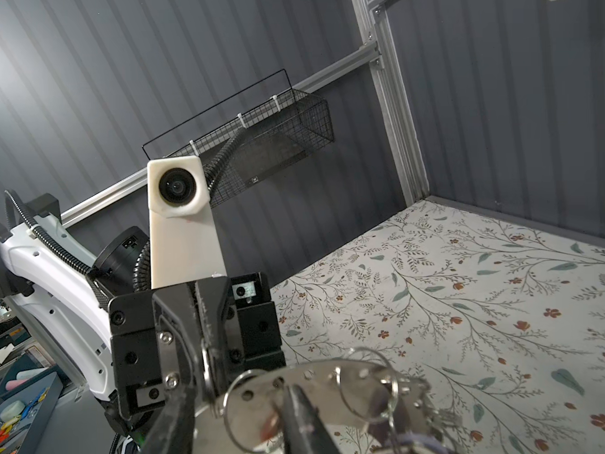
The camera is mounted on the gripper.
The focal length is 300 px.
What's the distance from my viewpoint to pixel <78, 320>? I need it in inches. 14.3 inches
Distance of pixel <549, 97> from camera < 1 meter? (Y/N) Y
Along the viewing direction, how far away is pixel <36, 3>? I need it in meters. 0.495 meters
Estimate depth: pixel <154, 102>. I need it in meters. 0.619 meters
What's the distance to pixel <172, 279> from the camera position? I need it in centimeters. 18.3 centimeters
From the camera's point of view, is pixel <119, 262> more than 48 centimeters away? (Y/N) N
